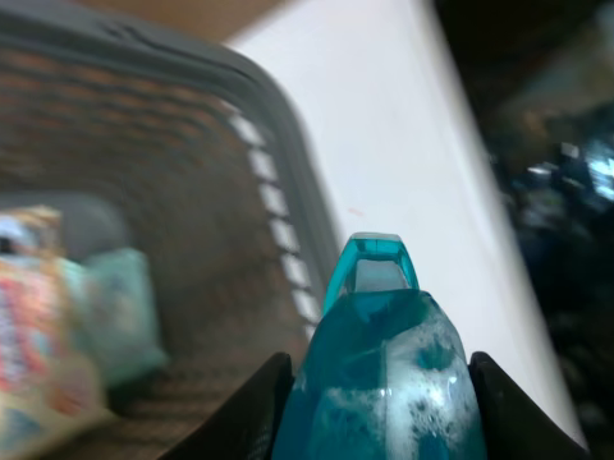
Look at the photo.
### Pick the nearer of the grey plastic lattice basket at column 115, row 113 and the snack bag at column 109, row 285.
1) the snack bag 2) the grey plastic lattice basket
2

